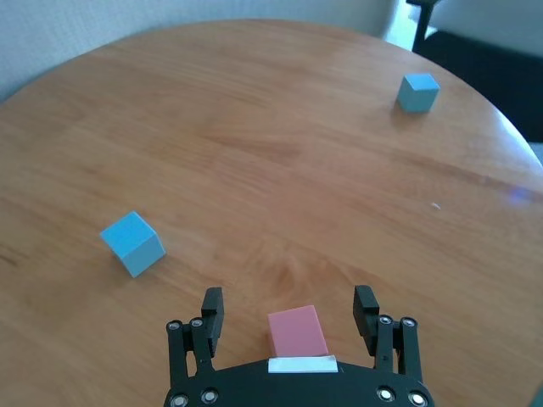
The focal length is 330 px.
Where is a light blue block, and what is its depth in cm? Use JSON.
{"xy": [132, 242], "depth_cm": 23.7}
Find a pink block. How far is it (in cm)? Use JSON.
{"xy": [296, 333], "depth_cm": 19.8}
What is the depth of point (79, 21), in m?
0.436
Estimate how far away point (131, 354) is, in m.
0.218
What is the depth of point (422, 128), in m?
0.364
